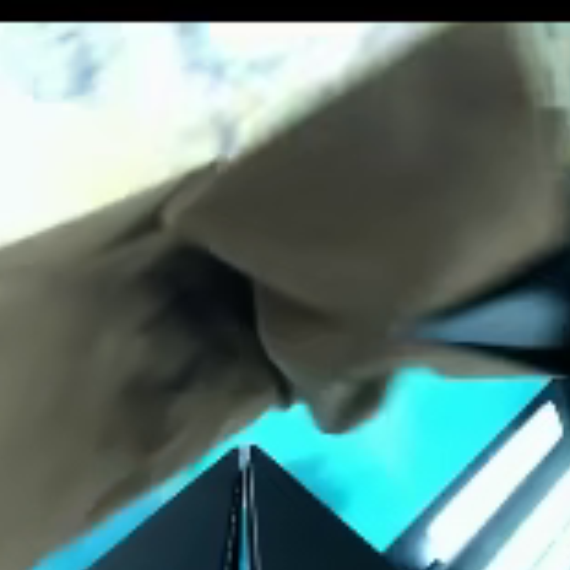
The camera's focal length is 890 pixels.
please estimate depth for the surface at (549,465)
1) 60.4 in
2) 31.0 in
2)
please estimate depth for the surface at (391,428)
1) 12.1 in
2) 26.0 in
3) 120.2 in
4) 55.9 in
2)
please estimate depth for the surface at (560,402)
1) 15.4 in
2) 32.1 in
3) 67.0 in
2)
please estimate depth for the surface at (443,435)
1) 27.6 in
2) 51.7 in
1)
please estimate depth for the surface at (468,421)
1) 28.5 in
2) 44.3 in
1)
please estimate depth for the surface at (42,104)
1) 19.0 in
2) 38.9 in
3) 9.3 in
1)
